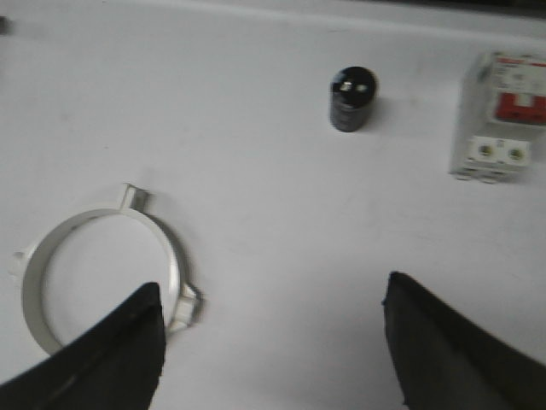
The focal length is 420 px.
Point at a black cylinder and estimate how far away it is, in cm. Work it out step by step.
Location: (353, 89)
Opposite edges: (331, 99), (373, 99)
Size in pixels = 373 - 331 = 42 px
True size ≈ 2.7 cm
Distance = focal length · true size / size in pixels = 420 · 2.7 / 42 = 27.0 cm
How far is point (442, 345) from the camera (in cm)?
8.2
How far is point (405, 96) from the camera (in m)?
0.319
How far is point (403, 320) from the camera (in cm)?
10.1
